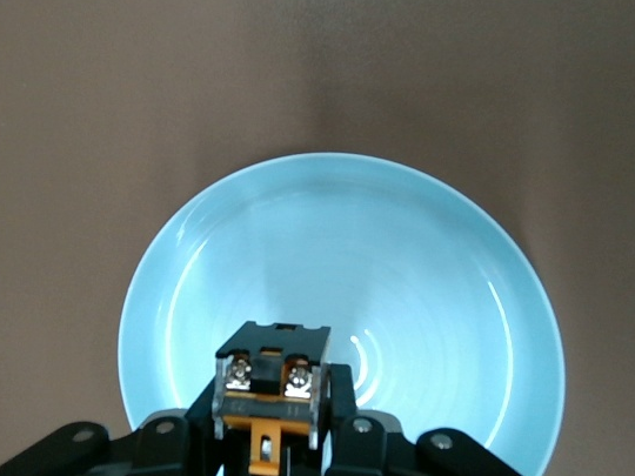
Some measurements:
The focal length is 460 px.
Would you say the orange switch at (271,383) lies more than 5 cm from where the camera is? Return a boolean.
true
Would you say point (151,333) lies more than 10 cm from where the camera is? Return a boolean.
true
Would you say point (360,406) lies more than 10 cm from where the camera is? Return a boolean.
true
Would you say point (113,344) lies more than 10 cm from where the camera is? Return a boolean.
true
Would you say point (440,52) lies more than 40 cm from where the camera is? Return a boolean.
false
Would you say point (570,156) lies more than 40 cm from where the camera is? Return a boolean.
false
